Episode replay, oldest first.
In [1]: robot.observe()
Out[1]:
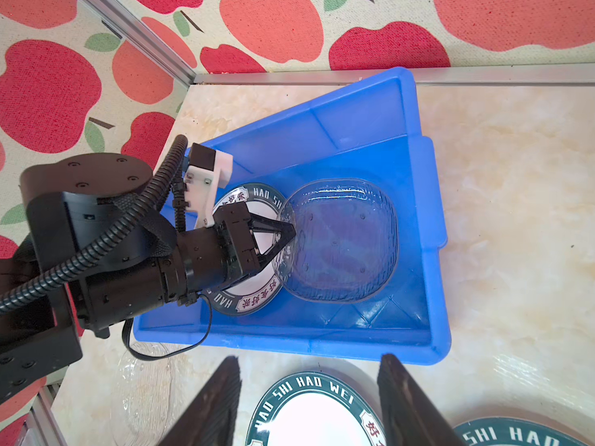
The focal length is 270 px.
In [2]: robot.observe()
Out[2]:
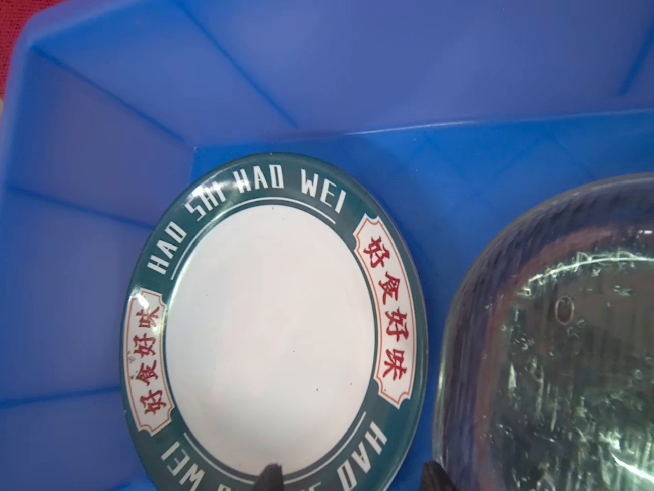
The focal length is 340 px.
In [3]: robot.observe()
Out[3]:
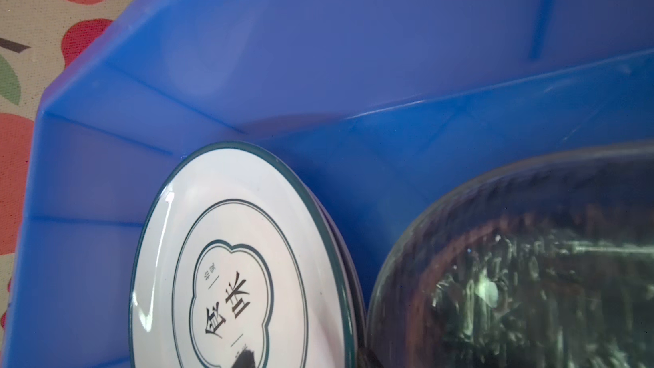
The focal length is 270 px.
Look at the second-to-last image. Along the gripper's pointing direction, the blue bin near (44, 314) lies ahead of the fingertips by 8.9 cm.
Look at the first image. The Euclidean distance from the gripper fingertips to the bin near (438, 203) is 16.6 cm.
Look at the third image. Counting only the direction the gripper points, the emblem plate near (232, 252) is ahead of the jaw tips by 6.9 cm.
